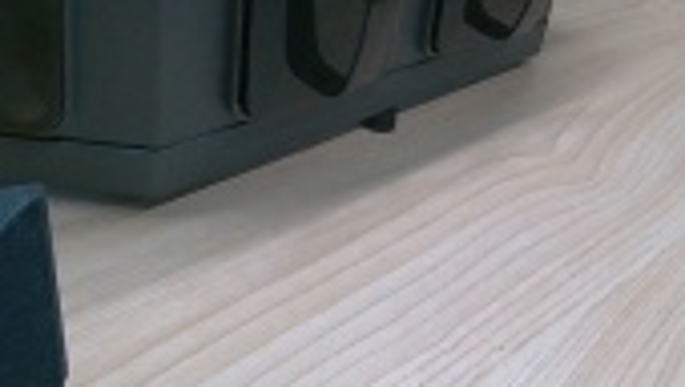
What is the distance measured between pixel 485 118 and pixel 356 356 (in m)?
0.213

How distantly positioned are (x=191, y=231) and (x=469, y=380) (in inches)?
5.11

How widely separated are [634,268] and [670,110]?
0.593ft

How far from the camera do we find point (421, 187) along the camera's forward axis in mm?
414

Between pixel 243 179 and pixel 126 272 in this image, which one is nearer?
pixel 126 272

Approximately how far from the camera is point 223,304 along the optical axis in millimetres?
326

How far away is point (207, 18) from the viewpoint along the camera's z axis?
1.126 feet

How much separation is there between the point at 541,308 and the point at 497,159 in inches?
4.70

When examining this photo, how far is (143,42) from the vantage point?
331mm

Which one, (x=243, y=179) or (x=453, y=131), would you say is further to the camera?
(x=453, y=131)

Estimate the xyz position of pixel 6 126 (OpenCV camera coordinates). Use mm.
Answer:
(-131, -26, 346)

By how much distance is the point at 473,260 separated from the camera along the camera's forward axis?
1.205 feet

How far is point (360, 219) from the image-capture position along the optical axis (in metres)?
0.384

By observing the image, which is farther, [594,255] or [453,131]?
[453,131]

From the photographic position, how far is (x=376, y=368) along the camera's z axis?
30.5 centimetres

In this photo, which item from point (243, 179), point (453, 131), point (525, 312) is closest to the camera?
point (525, 312)

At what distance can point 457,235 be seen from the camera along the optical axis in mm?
382

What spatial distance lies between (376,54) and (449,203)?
0.261 feet

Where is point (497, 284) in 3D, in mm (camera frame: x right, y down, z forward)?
(63, 37, 355)

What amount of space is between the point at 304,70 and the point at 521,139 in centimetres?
14.5

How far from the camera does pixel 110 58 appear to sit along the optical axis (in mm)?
335

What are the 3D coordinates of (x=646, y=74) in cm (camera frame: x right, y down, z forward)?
(20.0, -7.8, 56.4)

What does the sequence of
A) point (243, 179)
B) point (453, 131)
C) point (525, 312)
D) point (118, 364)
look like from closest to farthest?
point (118, 364)
point (525, 312)
point (243, 179)
point (453, 131)
